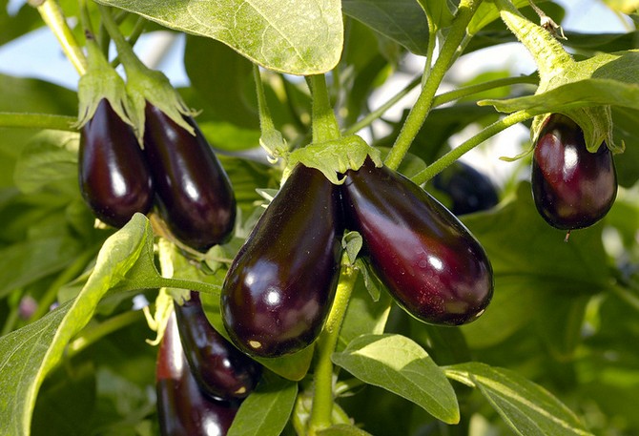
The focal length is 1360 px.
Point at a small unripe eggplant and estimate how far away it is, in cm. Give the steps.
Pixel: (286, 268)
Edges: (256, 354), (320, 173)
Size in the image = sqrt((320 - 256)^2 + (354 - 173)^2) = 192 px
True size: about 12.0 cm
Depth = focal length * true size / size in the image = 1360 * 12.0 / 192 = 85.0 cm
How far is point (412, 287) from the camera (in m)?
0.86
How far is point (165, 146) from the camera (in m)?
1.05
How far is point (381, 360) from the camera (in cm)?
94.5
